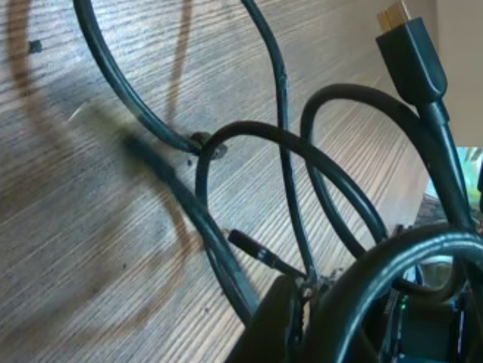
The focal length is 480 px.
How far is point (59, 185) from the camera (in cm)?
16.6
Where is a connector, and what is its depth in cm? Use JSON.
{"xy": [407, 49], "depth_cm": 11.2}
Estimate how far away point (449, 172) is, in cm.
11.5
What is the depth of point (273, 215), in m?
0.313
